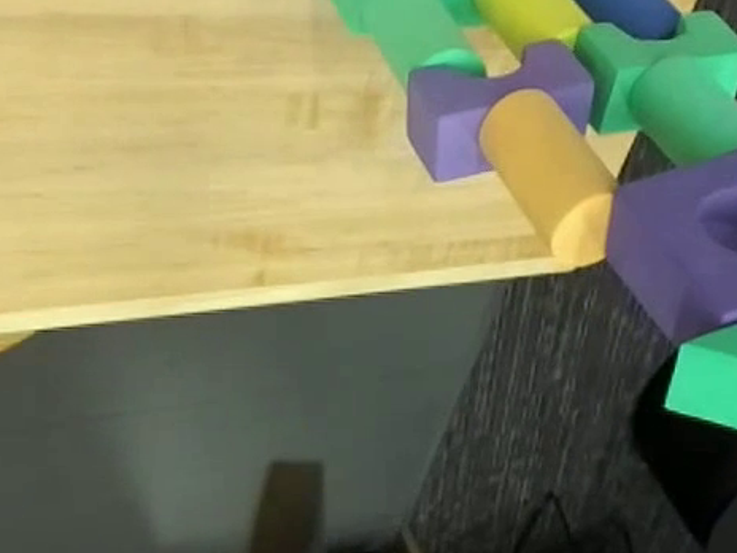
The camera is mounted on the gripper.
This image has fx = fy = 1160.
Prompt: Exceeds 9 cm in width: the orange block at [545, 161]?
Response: No

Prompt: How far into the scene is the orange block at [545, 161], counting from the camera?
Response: 47.0 cm

